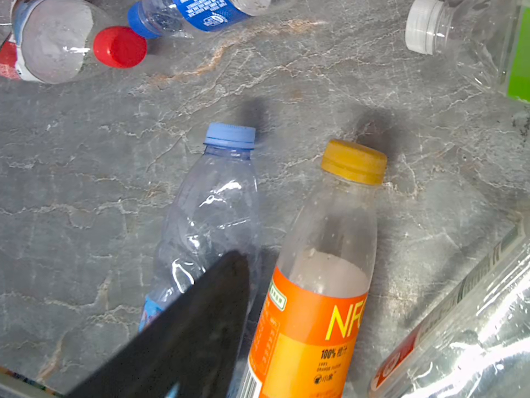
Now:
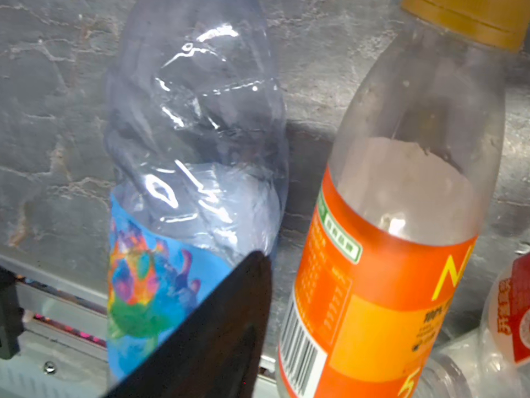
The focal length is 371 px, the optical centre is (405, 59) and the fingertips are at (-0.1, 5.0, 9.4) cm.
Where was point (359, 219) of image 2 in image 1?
[286, 281]
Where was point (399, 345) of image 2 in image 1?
[305, 375]
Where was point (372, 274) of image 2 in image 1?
[291, 317]
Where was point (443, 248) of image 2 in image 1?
[332, 299]
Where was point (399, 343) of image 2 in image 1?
[305, 373]
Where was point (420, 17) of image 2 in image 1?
[325, 170]
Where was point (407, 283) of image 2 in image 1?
[310, 323]
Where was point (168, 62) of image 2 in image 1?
[198, 207]
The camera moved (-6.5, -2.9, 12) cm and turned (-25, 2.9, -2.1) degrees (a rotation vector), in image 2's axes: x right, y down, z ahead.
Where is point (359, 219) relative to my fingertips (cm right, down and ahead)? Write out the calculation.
In image 1: (286, 281)
Lens distortion: small, but non-square pixels can throw off triangulation
Depth ≈ 11.0 cm
Right of the camera ≈ -1.4 cm
Down from the camera ≈ 4.4 cm
Offset = (right, down, depth) - fingertips = (-1.4, 4.4, 11.0) - (-0.1, 5.0, 9.4) = (-1.3, -0.6, 1.6) cm
Is that point where the fingertips would close? no
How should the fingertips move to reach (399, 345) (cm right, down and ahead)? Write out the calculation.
In image 1: (305, 375)
Lens distortion: small
With the camera's turn undone = (305, 375) rotated by (25, -2.9, 2.1) degrees = (301, 160)
Parallax in y = 160 - 345 = -185 px
Pixels from centre = 160 - 59 = 101 px
Depth = (focal length * move down - pixels from centre * move ahead) / parallax = (371 * (-2.9) - 101 * 12) / (-185) = (-1075.9 - 1212) / (-185) = -2287.9 / (-185) = 12.4 cm
Right of the camera ≈ -0.2 cm
Down from the camera ≈ 8.9 cm
Offset = (right, down, depth) - fingertips = (-0.2, 8.9, 12.4) - (-0.1, 5.0, 9.4) = (-0.1, 3.9, 3.0) cm
Is that point where the fingertips would close? no
